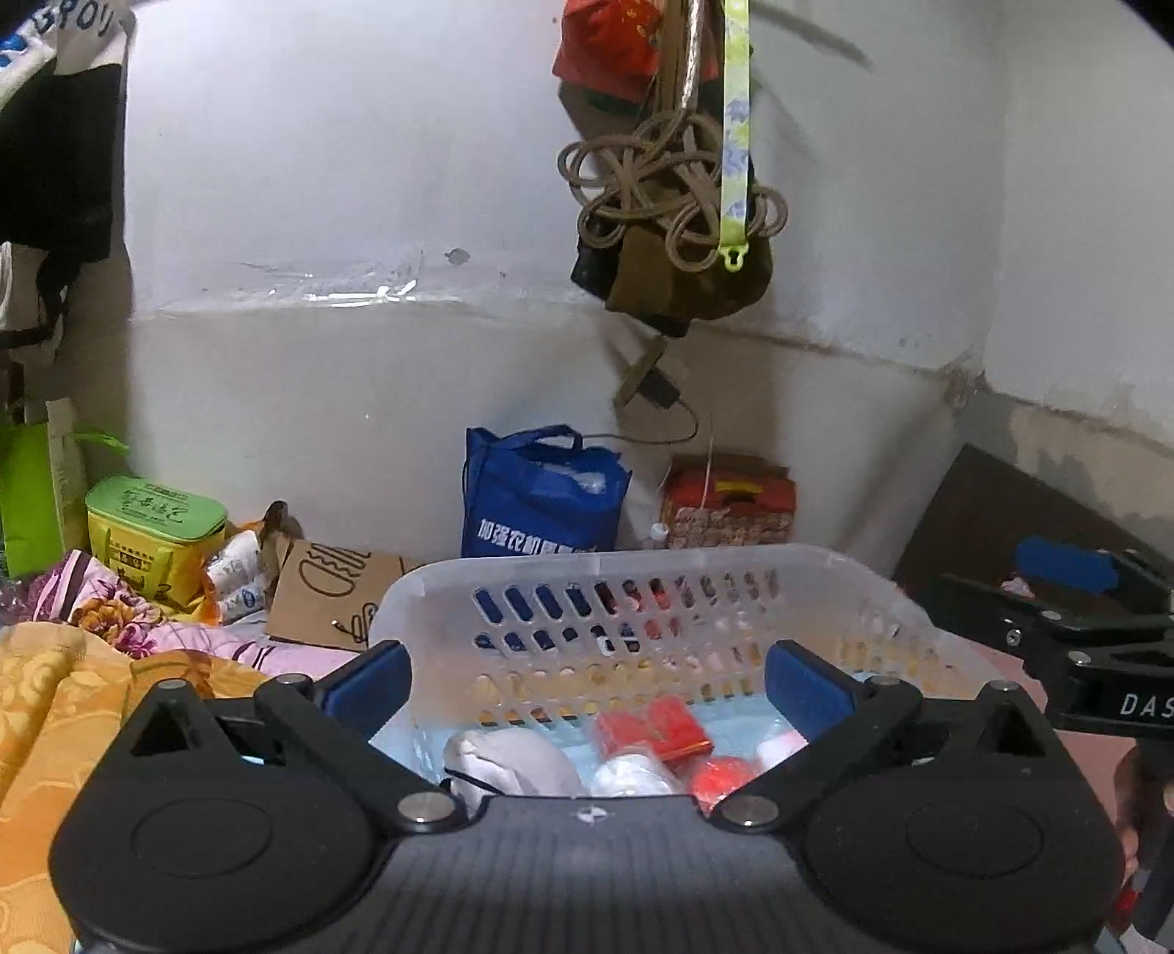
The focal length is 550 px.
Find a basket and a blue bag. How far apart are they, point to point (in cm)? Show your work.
Basket: at (544, 643), depth: about 29.6 cm
Blue bag: at (532, 494), depth: about 81.7 cm
Offset across the image: about 11.9 cm
Depth offset = 81.7 - 29.6 = 52.1 cm
Total distance = sqrt(offset across the image^2 + depth offset^2) = sqrt(11.9^2 + 52.1^2) = 53.4 cm
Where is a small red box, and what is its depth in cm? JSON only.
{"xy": [662, 726], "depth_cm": 30.4}
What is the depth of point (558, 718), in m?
0.310
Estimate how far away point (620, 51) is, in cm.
53.4
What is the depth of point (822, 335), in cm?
94.5
